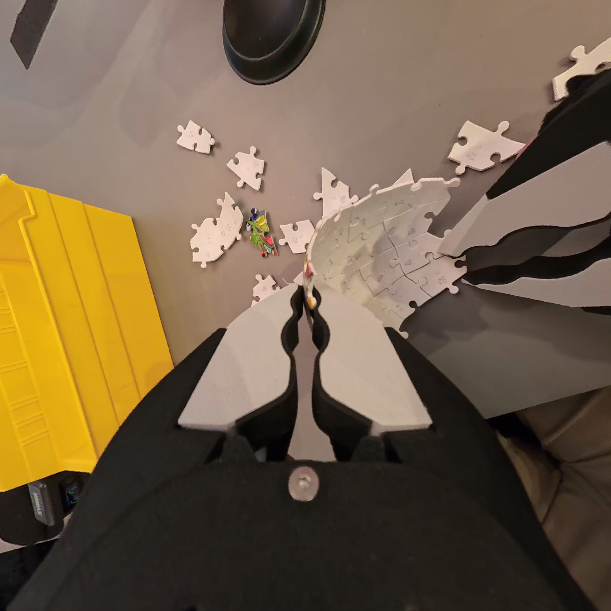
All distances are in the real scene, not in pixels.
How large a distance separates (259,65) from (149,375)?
0.301 metres

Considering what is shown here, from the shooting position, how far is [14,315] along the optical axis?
0.323 metres

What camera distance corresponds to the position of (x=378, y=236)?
0.568 feet

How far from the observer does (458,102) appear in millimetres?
169

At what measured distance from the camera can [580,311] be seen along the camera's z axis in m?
0.161

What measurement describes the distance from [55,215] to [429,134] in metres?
0.306

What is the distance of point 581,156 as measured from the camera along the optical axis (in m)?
0.083

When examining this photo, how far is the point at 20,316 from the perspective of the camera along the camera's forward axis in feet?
1.078

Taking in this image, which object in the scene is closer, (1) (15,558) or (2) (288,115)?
(2) (288,115)

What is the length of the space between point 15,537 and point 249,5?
910 mm

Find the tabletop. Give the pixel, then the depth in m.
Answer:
(330, 125), 0.200 m

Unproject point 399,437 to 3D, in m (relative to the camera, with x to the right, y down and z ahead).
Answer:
(0.022, 0.031, 0.061)

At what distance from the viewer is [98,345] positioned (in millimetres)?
228

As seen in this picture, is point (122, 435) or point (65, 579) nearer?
point (65, 579)

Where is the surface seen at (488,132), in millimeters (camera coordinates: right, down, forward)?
(117, -110, 163)

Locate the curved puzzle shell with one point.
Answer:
(380, 254)

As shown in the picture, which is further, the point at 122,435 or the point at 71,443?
the point at 71,443

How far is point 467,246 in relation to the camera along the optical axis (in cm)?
14.3

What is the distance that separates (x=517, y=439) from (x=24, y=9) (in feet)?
2.494
